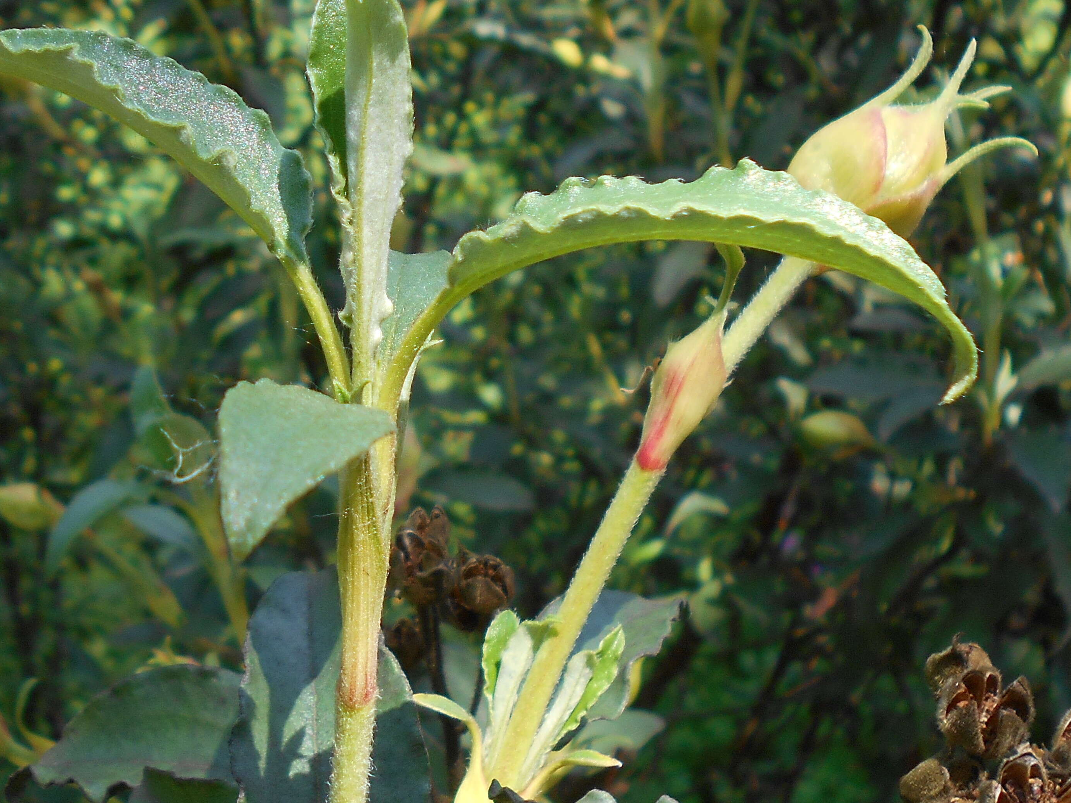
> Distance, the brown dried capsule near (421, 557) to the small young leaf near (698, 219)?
approx. 0.079 m
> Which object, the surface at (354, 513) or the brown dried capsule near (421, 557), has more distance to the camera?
the brown dried capsule near (421, 557)
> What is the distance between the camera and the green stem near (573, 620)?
approx. 0.159 m
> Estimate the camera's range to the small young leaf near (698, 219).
approx. 0.138 m
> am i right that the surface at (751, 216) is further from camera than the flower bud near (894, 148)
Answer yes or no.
no
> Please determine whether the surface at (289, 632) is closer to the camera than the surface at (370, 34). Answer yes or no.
no
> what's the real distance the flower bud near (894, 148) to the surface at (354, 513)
approx. 0.060 m
